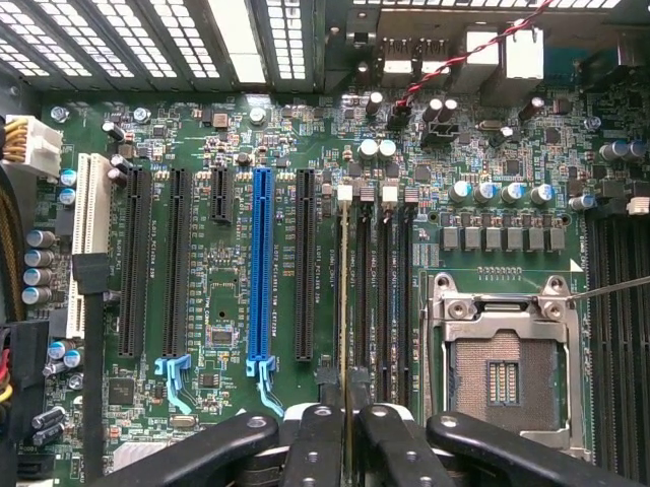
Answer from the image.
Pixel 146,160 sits 200 millimeters from the camera.
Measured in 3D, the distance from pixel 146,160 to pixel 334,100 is 100 millimeters.
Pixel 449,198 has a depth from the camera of 199 millimeters.
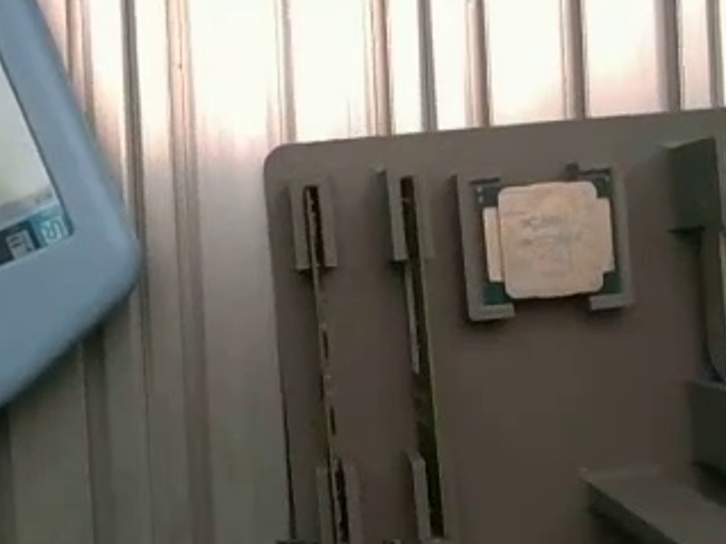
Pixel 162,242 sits 355 millimeters from the camera.
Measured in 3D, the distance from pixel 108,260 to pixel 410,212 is 112 millimeters.
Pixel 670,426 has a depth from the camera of 367 millimeters.
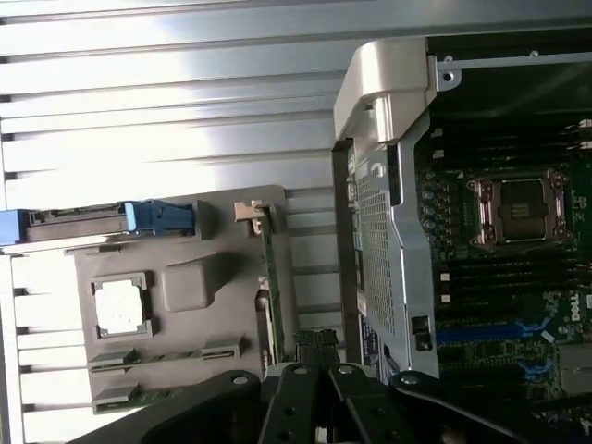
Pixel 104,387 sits 363 millimeters from the camera.
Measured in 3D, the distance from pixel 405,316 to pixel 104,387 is 320 millimeters.
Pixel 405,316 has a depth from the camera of 205 millimeters.
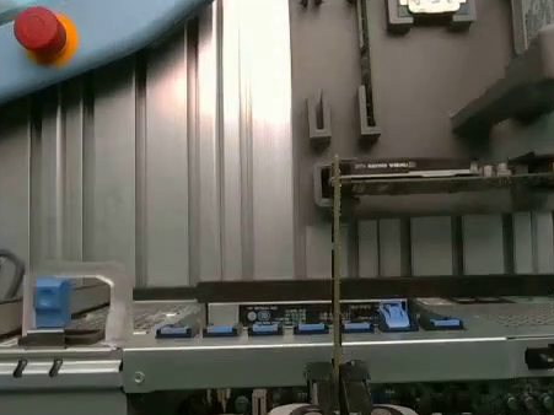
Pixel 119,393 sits 198 millimeters from the camera.
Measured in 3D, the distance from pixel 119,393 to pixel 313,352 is 80 millimeters.
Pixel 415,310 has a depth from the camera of 311 millimeters.
